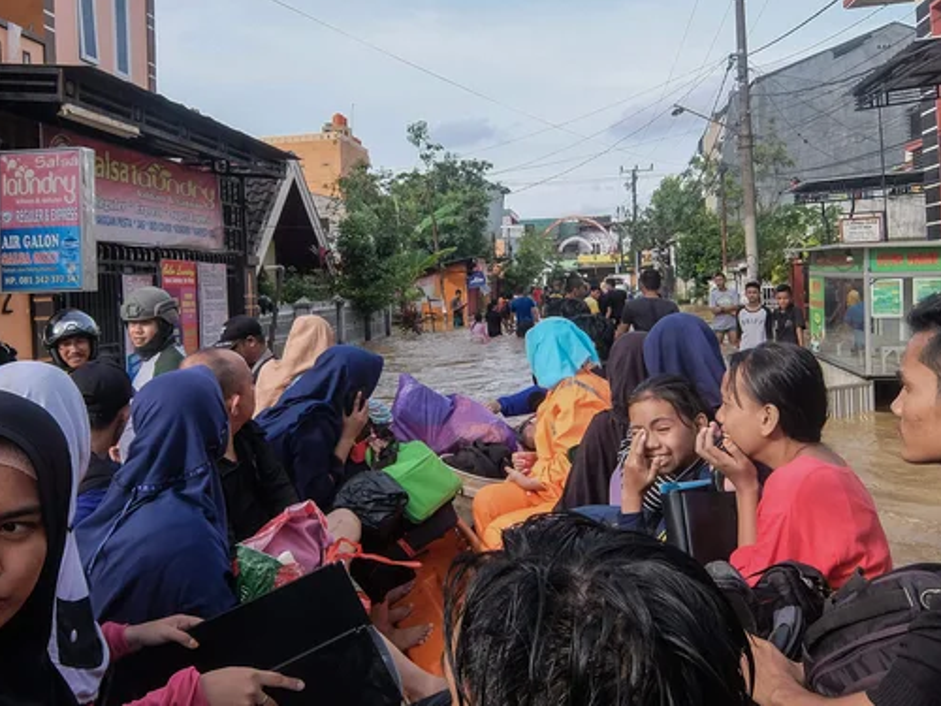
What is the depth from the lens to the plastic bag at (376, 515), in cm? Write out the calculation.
Edges: (351, 476), (400, 538)
True span across the view ≈ 27.6 cm
Span in pixels = √((400 − 351)² + (538 − 476)²) = 79 px
Focal length ≈ 900 px
Depth = focal length × true span / span in pixels = 900 × 27.6 / 79 = 314.4 cm
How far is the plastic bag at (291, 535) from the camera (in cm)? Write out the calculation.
Edges: (253, 549), (314, 503)
True span across the view ≈ 22.3 cm
Span in pixels = √((314 − 253)² + (549 − 503)²) = 76 px
Depth = focal length × true span / span in pixels = 900 × 22.3 / 76 = 264.1 cm
